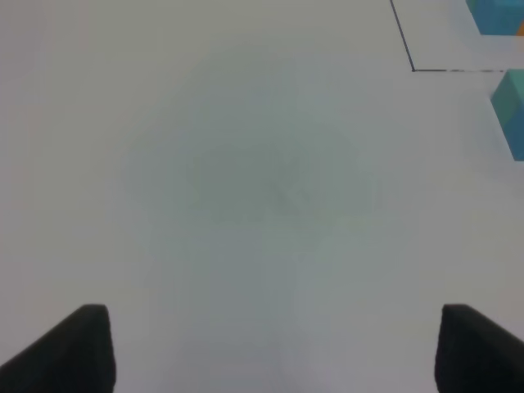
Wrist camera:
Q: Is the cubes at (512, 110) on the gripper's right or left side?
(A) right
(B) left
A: A
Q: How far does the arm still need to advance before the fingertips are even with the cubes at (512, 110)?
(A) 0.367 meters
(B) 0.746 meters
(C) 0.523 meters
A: A
